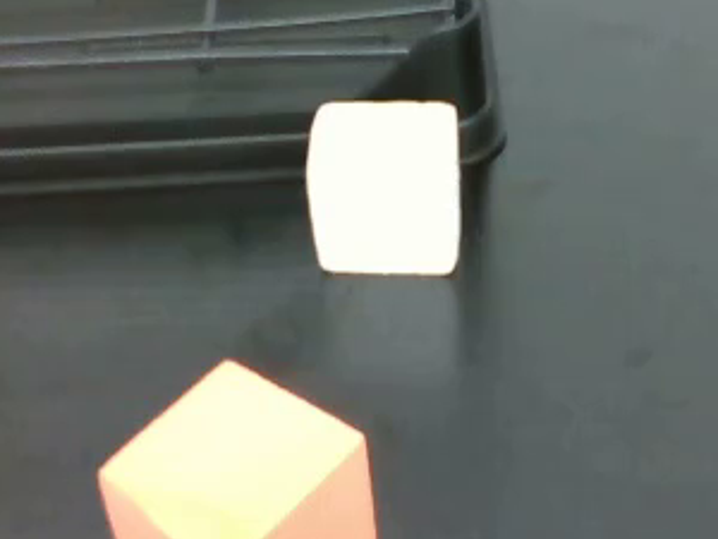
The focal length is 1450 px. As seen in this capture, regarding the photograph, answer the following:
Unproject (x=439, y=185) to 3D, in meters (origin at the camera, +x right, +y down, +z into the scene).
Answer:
(0.020, -0.021, 0.358)

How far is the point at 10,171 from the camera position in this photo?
0.404 metres

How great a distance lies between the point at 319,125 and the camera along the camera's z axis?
368mm

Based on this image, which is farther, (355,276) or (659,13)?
(659,13)

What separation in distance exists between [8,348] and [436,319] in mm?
104

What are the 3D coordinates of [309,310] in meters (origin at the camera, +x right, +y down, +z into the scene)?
(-0.012, 0.010, 0.366)

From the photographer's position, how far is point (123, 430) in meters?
0.340

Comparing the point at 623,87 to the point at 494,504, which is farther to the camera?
the point at 623,87

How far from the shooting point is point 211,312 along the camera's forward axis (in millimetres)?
367

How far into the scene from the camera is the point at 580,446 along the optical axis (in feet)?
1.085

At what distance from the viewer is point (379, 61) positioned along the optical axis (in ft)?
1.412

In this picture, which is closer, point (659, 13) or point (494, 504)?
point (494, 504)

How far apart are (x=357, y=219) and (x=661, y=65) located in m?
0.127

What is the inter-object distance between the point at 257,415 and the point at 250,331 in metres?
0.071

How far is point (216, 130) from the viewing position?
0.408 meters

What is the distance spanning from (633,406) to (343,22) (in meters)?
0.170

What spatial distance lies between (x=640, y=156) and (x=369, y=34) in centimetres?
9.5

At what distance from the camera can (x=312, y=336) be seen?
35.9cm

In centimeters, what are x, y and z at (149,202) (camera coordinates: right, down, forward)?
(-5.7, -1.8, 39.7)

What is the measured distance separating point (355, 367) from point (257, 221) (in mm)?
60

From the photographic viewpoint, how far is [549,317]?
361mm
